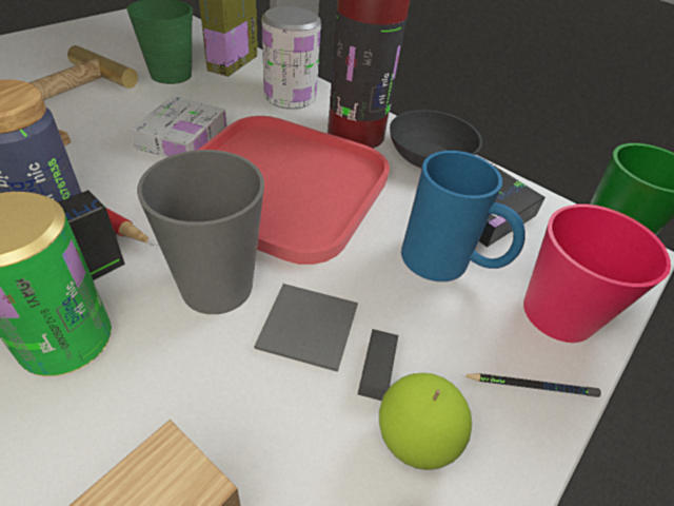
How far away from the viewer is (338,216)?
0.486 metres

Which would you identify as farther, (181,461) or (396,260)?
(396,260)

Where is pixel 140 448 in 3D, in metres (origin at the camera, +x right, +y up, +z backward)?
(-0.097, -0.096, -0.230)

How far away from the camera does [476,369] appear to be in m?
0.374

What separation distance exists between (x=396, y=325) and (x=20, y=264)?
0.271m

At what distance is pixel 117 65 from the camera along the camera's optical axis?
63.0 centimetres

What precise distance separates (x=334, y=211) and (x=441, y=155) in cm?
13.2

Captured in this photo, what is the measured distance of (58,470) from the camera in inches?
11.60

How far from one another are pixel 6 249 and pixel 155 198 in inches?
4.20

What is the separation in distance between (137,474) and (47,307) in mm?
131

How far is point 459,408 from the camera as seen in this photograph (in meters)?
0.292

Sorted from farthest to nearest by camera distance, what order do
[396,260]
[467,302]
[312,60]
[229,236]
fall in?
[312,60] → [396,260] → [467,302] → [229,236]

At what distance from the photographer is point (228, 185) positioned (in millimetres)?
376

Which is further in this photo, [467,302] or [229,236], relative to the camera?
[467,302]

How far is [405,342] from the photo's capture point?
1.268 feet

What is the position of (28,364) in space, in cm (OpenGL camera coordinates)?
(-21.3, -7.7, -32.3)

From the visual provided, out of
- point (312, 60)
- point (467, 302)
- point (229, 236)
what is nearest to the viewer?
point (229, 236)

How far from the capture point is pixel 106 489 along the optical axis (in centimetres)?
21.6

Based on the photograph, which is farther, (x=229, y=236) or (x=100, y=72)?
(x=100, y=72)

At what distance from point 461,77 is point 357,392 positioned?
230.6cm

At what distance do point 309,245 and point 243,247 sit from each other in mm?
119

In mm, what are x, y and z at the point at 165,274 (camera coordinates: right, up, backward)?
(-152, -19, -415)

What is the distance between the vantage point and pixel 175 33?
0.610 metres
